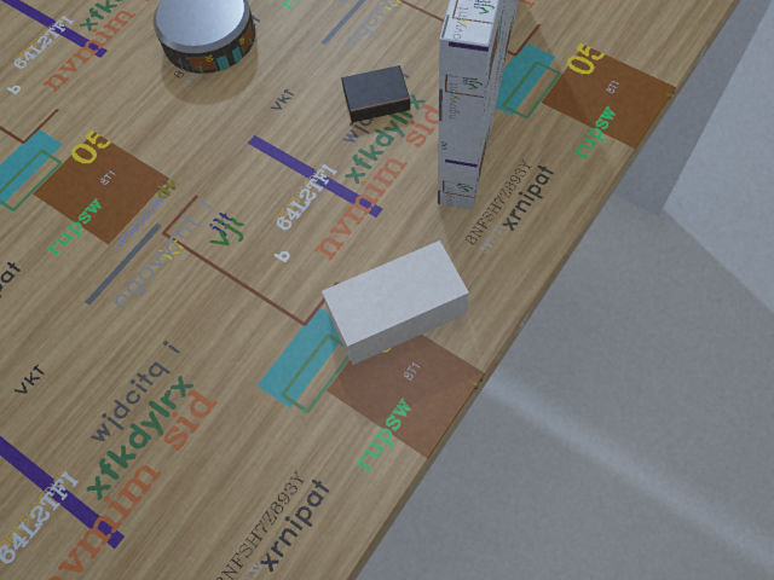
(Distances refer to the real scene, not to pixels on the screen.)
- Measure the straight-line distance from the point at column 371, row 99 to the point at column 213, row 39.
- 0.146 metres
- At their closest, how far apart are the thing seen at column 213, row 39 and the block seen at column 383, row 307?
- 0.254 metres
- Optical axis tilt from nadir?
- 25°
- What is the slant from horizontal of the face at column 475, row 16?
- 0°
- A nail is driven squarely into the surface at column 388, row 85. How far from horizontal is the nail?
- 90°
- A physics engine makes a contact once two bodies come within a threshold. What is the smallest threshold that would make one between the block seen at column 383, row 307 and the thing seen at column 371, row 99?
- 0.148 metres
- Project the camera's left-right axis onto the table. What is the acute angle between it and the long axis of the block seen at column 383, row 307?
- 24°
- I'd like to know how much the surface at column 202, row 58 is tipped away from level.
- 89°
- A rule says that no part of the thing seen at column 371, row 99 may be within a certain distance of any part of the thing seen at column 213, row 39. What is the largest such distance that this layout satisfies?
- 0.094 metres
